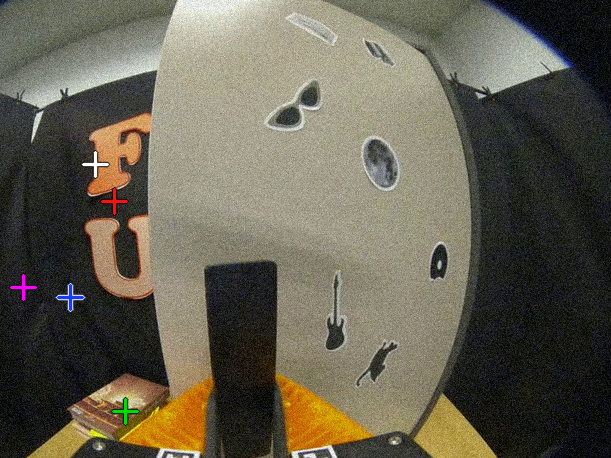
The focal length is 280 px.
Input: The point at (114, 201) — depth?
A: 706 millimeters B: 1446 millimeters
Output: A
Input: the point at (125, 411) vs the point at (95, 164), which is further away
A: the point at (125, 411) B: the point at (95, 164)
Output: B
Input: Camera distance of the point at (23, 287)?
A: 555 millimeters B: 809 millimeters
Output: A
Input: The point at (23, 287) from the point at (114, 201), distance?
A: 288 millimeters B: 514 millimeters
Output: B
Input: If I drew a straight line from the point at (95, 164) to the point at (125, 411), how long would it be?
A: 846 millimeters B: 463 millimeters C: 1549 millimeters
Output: A
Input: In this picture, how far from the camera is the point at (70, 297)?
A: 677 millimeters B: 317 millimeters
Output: A
